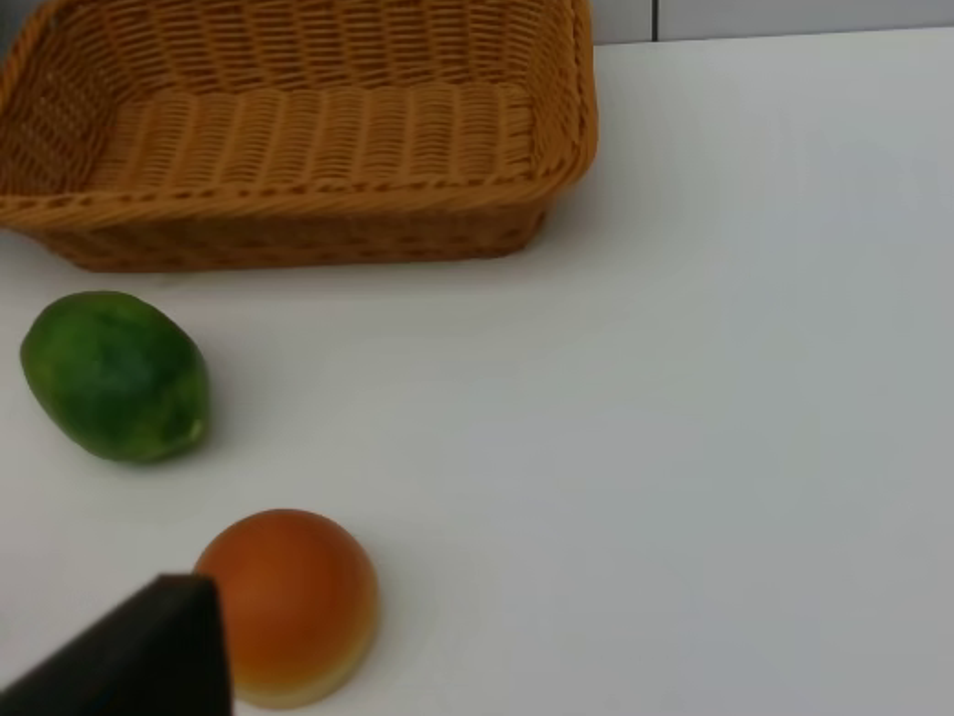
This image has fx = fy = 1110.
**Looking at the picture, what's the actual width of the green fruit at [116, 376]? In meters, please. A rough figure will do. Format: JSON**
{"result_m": 0.08}

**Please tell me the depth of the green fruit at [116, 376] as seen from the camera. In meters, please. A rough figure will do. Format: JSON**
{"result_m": 0.44}

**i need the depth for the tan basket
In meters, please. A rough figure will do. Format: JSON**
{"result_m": 0.64}

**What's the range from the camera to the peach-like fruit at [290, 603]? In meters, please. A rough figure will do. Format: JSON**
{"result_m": 0.38}

